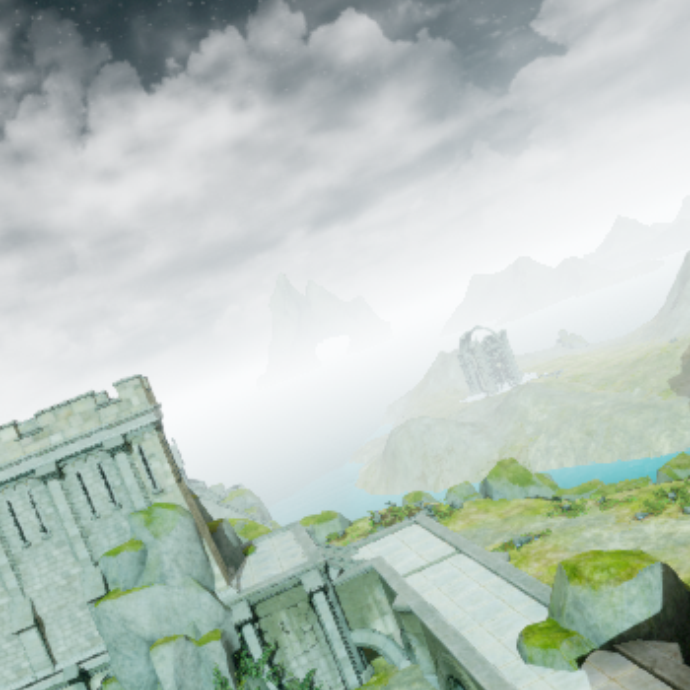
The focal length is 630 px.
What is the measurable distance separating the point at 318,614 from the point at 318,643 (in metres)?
1.47

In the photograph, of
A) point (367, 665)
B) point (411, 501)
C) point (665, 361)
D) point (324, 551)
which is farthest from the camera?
point (665, 361)

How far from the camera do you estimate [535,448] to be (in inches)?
2984

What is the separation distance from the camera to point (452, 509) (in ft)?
153

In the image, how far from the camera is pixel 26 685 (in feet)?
82.5

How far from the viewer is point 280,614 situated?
2780cm

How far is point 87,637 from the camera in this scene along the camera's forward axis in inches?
1030

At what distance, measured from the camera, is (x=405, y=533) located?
32.4 meters

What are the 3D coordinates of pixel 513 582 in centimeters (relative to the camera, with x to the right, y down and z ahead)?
(595, 862, 2243)

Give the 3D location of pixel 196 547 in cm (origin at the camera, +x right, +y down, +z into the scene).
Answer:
(-670, 914, 2710)

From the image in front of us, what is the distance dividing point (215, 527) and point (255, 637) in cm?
628

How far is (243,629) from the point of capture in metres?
27.0

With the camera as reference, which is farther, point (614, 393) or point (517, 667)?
point (614, 393)

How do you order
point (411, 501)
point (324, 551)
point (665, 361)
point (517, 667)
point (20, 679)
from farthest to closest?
1. point (665, 361)
2. point (411, 501)
3. point (324, 551)
4. point (20, 679)
5. point (517, 667)

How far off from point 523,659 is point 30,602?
20542 mm

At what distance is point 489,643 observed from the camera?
19418mm

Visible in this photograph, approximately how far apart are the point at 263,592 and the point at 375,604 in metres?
5.47

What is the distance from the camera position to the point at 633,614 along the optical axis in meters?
17.0

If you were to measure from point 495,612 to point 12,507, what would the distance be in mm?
20493

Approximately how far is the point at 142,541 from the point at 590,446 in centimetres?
5727

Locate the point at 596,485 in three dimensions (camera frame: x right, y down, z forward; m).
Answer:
(17.17, 10.02, 44.27)

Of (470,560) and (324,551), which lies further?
(324,551)
